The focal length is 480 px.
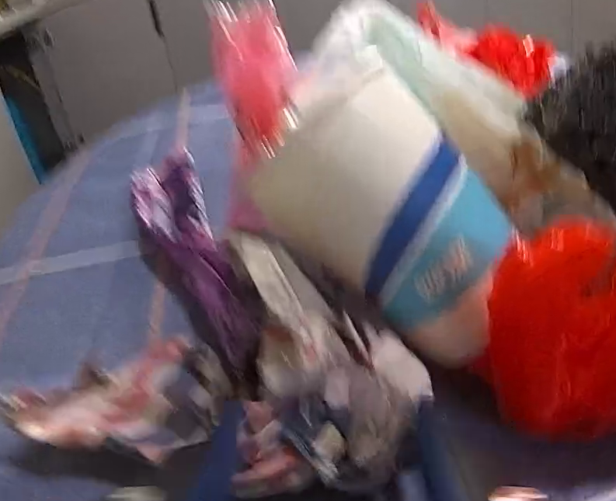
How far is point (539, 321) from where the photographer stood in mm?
103

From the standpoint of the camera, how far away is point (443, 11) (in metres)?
1.64

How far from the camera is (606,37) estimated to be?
173.5 centimetres

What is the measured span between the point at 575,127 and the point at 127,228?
0.780 feet

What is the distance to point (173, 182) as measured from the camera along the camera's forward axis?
0.29m

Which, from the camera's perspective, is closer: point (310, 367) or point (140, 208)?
point (310, 367)

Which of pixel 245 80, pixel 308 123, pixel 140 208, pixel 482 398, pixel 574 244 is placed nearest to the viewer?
pixel 574 244

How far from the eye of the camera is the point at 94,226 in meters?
0.28

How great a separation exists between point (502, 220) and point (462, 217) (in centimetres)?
2.1

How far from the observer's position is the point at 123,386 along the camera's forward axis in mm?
164

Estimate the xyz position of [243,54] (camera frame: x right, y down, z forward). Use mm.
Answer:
(-26, -80, 184)

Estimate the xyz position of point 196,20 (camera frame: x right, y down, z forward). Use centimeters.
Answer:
(-40.0, -83.2, 155.7)

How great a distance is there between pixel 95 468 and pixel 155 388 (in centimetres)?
4.0

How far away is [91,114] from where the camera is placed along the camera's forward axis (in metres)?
1.69

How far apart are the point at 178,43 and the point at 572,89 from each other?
172.2 cm

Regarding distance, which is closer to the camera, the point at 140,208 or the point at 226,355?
the point at 226,355

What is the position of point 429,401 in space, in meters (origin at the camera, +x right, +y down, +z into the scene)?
(0.035, 0.042, 0.128)

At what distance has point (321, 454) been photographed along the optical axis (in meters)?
0.12

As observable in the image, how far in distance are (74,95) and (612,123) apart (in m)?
1.89

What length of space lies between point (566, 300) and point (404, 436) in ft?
0.19

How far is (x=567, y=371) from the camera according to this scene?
0.338ft

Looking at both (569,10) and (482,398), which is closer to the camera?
(482,398)

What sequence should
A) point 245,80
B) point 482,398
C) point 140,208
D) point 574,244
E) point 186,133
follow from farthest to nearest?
point 186,133, point 140,208, point 245,80, point 482,398, point 574,244
